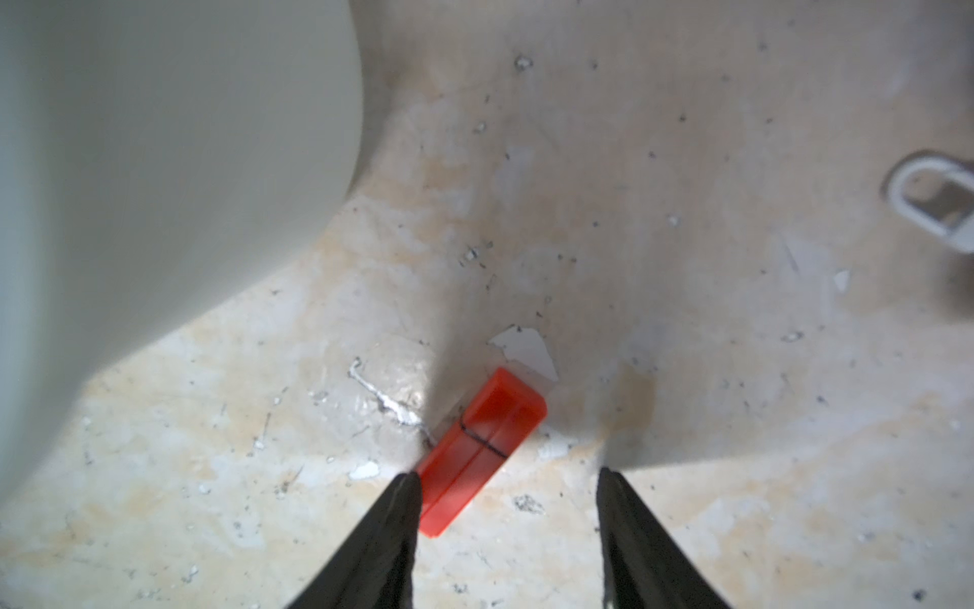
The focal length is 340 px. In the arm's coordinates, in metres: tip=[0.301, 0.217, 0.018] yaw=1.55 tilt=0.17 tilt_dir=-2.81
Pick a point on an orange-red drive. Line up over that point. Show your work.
Orange-red drive: at (505, 413)
Spot straight below the gripper: (497, 467)
Gap right in the image ~ 0.002 m
Gap up in the image ~ 0.024 m
Image right, in the arm's axes = (cos(yaw), sin(yaw)) = (cos(1.55), sin(1.55)) = (0.021, 1.000)
Image up, in the arm's axes = (-sin(yaw), cos(yaw)) = (-1.000, 0.021)
Move = gap right * image right + gap up * image up = 0.002 * (0.021, 1.000) + 0.024 * (-1.000, 0.021) = (-0.024, 0.003) m
Goal = tip + move = (0.301, 0.217) + (-0.024, 0.003) = (0.277, 0.220) m
Length of the move = sqrt((-0.024)**2 + 0.003**2) = 0.024 m
Lined up already (within 0.02 m)? 0.024 >= 0.02, so no
